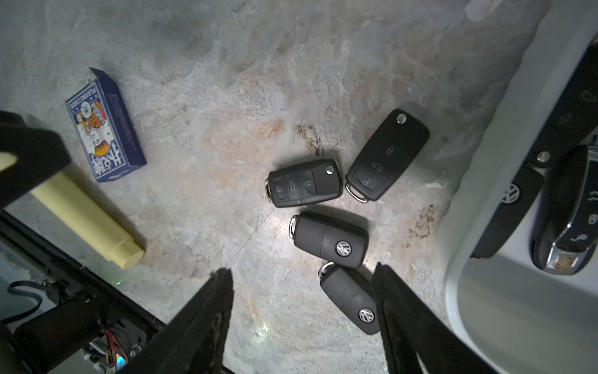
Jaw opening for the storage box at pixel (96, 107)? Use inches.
2.5 in
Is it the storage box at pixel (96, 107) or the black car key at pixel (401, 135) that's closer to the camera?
the black car key
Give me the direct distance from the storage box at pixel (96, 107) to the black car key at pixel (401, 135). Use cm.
30.9 cm
